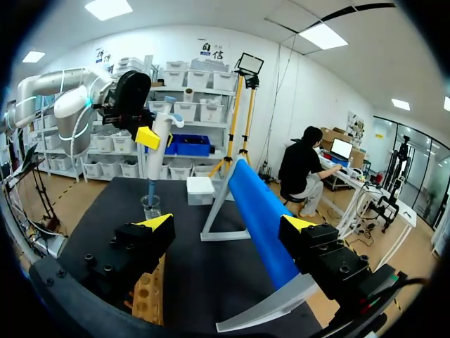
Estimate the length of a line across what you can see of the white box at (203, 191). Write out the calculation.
Physical size ≈ 10.4 cm
Opposite edges: (187, 191), (214, 191)
Size in pixels = 214 - 187 = 27 px
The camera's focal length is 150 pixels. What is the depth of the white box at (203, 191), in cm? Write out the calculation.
Distance = focal length × physical size / size in pixels = 150 × 10.4 / 27 = 57.8 cm
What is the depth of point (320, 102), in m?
2.561
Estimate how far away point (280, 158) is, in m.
2.792
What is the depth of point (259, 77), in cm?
215.6
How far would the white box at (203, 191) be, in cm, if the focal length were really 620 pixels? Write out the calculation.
Distance = focal length × physical size / size in pixels = 620 × 10.4 / 27 = 238.8 cm
